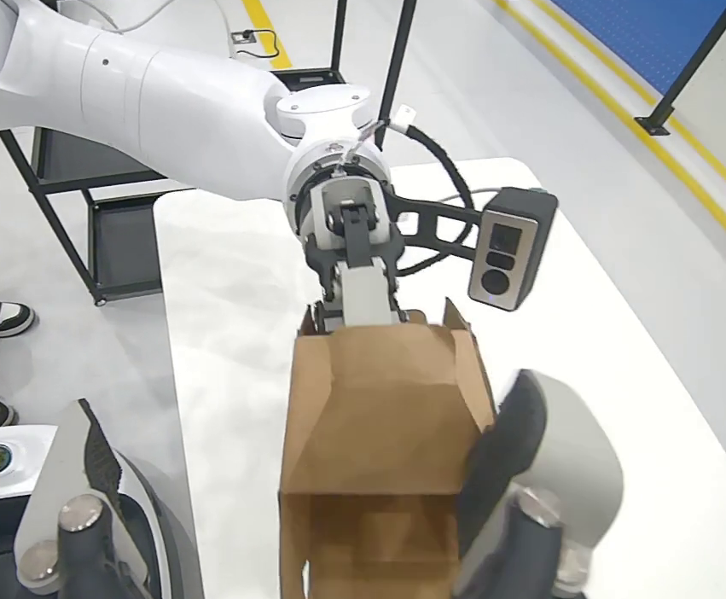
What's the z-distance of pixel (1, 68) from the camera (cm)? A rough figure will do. About 27 cm
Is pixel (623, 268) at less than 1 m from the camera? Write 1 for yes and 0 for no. 0
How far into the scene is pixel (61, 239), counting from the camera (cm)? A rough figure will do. About 82 cm
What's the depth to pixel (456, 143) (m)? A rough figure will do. About 1.56 m
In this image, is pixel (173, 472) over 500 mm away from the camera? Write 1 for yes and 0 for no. 1
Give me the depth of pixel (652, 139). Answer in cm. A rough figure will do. About 168 cm
